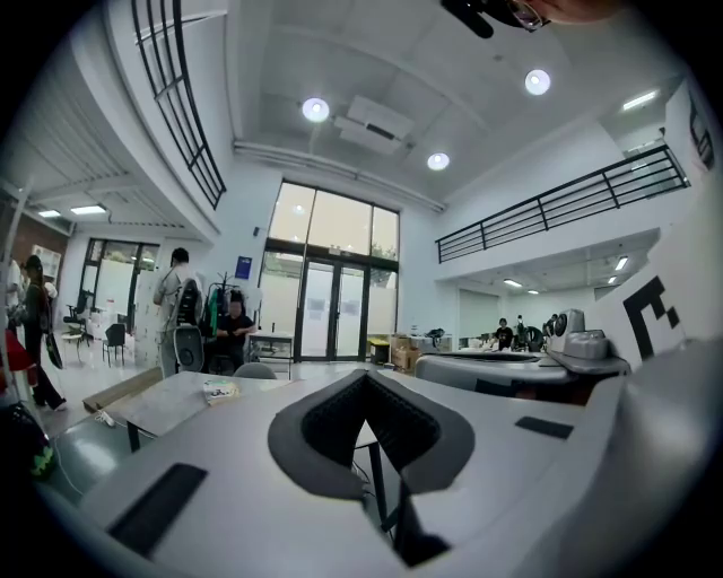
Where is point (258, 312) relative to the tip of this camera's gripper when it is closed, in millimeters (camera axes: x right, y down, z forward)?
(-2111, 462, 2946)

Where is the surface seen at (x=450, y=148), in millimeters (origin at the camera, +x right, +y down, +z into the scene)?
(2143, -3436, 3273)

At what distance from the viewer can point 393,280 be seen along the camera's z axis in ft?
15.129

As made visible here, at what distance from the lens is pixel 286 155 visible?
10.511 ft

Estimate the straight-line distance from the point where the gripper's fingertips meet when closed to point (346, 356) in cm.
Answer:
416.9

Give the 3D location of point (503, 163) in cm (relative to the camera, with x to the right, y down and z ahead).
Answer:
(359.0, -318.5, 306.1)

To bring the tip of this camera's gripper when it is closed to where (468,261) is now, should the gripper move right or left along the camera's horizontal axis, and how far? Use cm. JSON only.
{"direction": "right", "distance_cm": 255.3}

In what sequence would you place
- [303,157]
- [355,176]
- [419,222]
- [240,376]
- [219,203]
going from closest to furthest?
[240,376], [219,203], [303,157], [355,176], [419,222]

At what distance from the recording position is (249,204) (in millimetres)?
3076

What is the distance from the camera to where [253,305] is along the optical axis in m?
2.930

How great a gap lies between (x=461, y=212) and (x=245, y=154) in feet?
18.747

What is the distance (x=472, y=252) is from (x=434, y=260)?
1.204 meters

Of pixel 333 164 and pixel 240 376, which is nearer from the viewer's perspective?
pixel 240 376

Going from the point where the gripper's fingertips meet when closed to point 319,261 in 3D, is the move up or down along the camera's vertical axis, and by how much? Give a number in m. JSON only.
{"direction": "up", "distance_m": 0.650}

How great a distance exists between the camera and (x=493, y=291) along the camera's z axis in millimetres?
5260

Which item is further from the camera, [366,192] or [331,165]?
[366,192]

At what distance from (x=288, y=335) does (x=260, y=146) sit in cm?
413.8

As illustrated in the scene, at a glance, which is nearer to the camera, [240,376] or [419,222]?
[240,376]

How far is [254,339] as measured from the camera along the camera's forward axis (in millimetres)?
2416

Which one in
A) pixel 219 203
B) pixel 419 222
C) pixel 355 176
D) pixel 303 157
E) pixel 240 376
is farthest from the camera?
pixel 419 222

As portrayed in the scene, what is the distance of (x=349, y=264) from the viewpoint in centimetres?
425.8

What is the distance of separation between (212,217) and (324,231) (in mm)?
2435

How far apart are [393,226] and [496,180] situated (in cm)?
305.9

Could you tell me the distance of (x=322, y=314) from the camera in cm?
386.4

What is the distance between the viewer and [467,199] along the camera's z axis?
4.033 m

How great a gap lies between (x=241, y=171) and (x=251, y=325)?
3524mm

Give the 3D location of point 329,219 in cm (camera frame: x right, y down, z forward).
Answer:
(-87.4, -169.6, 410.1)
